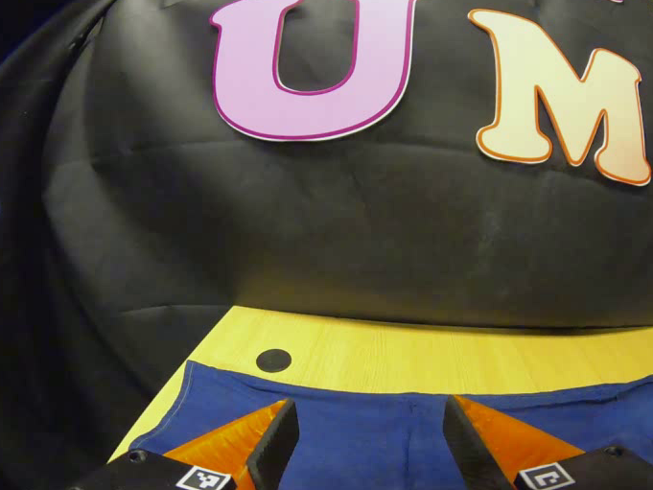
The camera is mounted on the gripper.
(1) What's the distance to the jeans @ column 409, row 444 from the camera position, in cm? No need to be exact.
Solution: approx. 25 centimeters
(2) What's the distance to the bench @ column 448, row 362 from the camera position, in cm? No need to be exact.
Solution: approx. 40 centimeters
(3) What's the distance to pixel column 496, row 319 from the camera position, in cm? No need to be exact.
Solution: approx. 44 centimeters
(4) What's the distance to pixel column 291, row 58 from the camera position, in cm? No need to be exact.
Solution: approx. 33 centimeters
